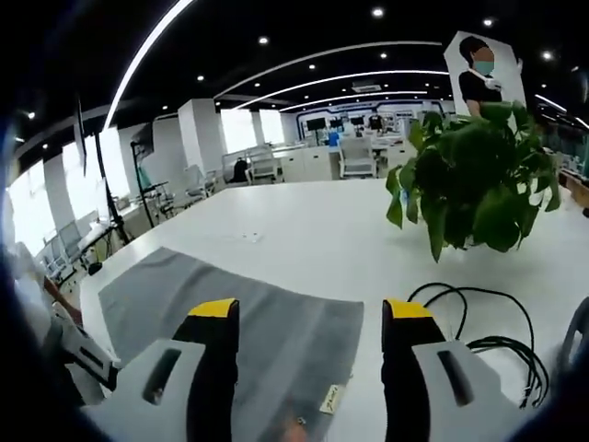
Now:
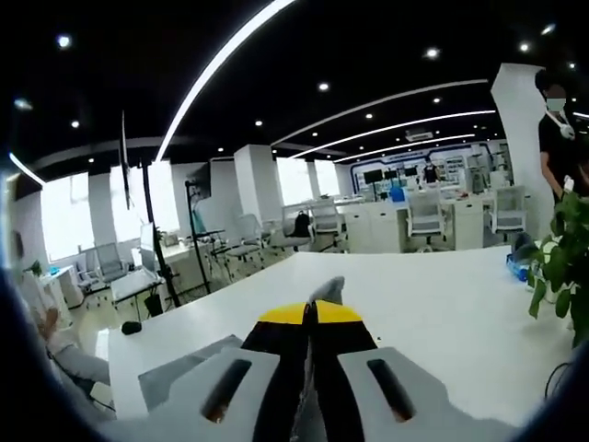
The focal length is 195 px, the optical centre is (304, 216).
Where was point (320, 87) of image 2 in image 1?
[260, 41]
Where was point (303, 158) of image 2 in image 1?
[247, 109]
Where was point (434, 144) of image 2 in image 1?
[384, 96]
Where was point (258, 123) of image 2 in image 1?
[200, 78]
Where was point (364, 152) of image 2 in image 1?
[310, 101]
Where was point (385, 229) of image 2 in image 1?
[317, 170]
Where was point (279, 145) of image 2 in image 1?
[222, 97]
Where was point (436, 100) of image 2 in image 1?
[383, 56]
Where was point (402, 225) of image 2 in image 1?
[335, 166]
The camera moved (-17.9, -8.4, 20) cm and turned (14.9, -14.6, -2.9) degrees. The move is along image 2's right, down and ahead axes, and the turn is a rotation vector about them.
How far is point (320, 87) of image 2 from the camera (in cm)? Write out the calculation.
Same point in image 1: (260, 41)
Lens distortion: too large to triangulate
Depth by eye ≈ 283.2 cm
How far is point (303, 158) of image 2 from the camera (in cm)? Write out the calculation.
Same point in image 1: (247, 109)
Lens distortion: too large to triangulate
Depth by eye ≈ 577.2 cm
